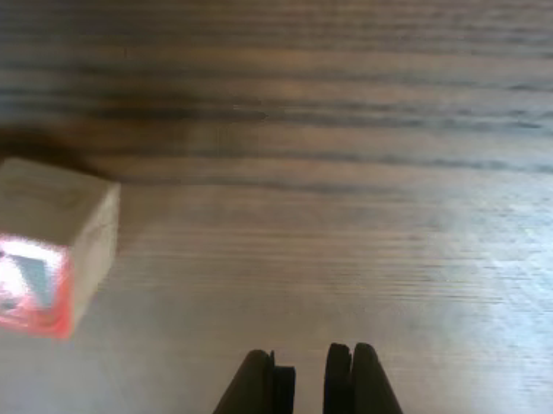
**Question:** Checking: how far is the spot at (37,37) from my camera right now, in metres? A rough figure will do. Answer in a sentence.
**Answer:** The spot at (37,37) lies at roughly 0.11 meters from the camera.

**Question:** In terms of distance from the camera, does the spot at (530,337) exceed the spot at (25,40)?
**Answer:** Yes

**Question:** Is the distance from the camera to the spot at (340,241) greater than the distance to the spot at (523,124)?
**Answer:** Yes

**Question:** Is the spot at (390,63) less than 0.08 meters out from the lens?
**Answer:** No

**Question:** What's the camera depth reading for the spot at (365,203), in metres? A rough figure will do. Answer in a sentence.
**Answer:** Seen from the camera, the spot at (365,203) lies at a depth of 0.13 meters.

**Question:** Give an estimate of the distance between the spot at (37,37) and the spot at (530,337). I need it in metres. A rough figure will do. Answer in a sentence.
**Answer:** The spot at (37,37) and the spot at (530,337) sit about 0.17 meters from each other.

